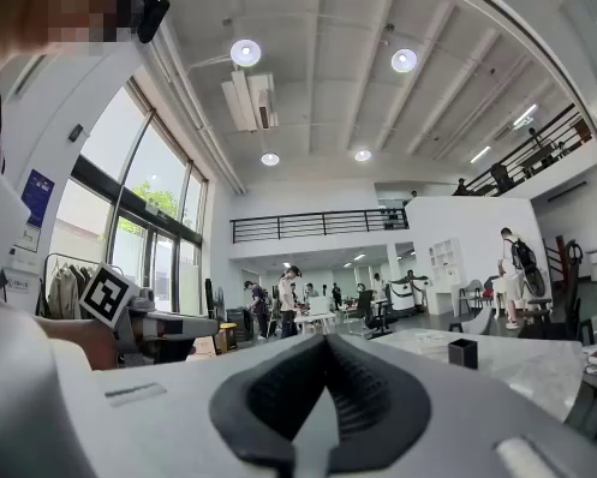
Where in the image do you see the pen holder, and how far from the camera (in centimetres)? It may not be in the frame, in which case answer "None".
Answer: (464, 352), 44 cm
Estimate the distance from the camera to the surface at (284, 180).
Answer: 651 cm
